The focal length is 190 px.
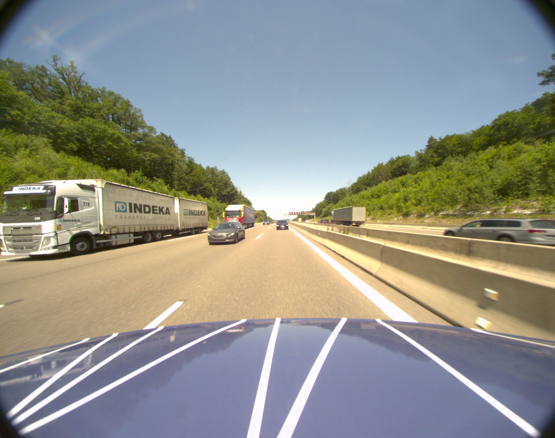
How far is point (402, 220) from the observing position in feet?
158

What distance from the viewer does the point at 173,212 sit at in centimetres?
1819

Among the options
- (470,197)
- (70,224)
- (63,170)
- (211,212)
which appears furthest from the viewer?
(211,212)

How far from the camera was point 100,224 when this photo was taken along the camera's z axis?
35.5ft

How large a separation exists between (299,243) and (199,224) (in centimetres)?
1550

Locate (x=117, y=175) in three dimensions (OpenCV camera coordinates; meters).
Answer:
(-25.16, -7.15, 30.36)

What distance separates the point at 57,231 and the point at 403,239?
1504 cm

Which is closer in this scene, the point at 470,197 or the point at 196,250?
the point at 196,250

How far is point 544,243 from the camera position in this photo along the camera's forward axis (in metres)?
7.52

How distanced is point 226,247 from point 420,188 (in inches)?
2208

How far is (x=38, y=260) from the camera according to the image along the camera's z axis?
9.37m

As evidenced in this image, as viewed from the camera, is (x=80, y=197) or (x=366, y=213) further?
(x=366, y=213)

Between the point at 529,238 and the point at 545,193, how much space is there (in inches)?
1211

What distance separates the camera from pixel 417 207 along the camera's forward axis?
1831 inches

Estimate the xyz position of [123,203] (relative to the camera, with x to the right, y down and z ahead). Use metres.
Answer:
(-9.89, -1.16, 12.40)

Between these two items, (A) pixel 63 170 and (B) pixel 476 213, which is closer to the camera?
(A) pixel 63 170

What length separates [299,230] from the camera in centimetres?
2450

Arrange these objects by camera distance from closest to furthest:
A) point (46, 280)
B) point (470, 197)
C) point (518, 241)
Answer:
1. point (46, 280)
2. point (518, 241)
3. point (470, 197)

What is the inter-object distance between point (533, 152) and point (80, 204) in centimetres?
5481

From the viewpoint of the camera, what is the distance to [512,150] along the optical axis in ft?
111

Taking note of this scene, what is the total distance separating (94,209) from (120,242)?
2.56 metres

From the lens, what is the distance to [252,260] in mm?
7967

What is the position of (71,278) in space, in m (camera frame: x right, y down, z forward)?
(-6.52, 1.80, 6.14)
